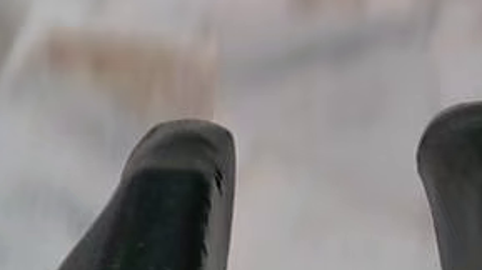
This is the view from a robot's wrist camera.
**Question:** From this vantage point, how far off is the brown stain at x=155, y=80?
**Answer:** 93.6 centimeters

